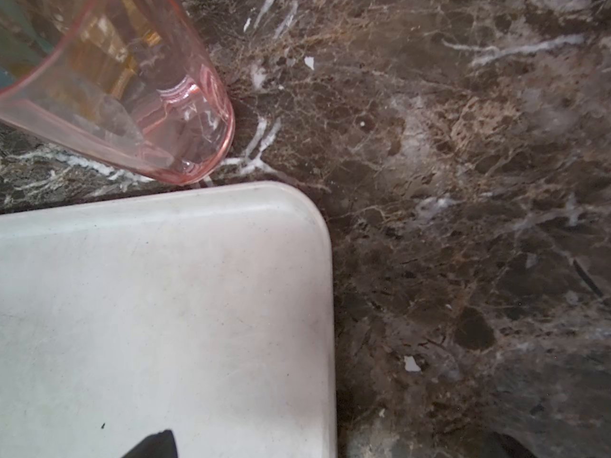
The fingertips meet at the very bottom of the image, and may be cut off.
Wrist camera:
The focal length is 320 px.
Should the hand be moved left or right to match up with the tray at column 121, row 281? Left.
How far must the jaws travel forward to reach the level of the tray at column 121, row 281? 9.6 centimeters.
